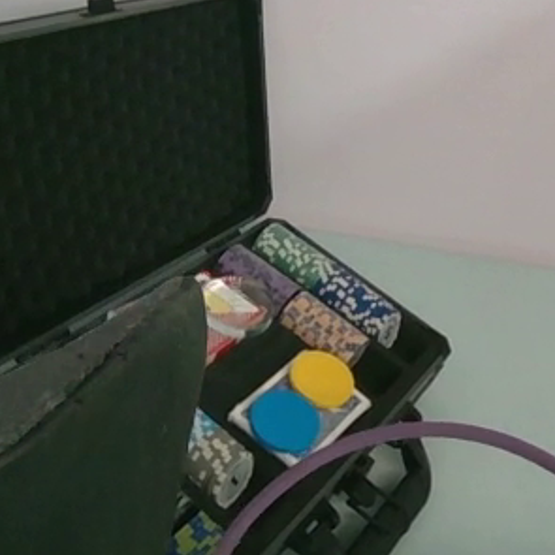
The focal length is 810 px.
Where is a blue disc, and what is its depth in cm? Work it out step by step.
Pixel: (281, 412)
Opposite edges: (259, 396), (310, 447)
Span in pixels = √((310 − 259)² + (447 − 396)²) = 72 px
Real span ≈ 5.0 cm
Depth = focal length × real span / span in pixels = 810 × 5.0 / 72 = 56.2 cm
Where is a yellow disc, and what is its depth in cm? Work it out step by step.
Pixel: (320, 375)
Opposite edges: (299, 355), (345, 402)
Span in pixels = √((345 − 299)² + (402 − 355)²) = 66 px
Real span ≈ 4.9 cm
Depth = focal length × real span / span in pixels = 810 × 4.9 / 66 = 60.1 cm
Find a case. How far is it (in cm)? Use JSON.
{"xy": [53, 136], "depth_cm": 54.3}
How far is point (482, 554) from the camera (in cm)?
61.3
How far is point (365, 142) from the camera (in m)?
0.805
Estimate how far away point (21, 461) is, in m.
0.078
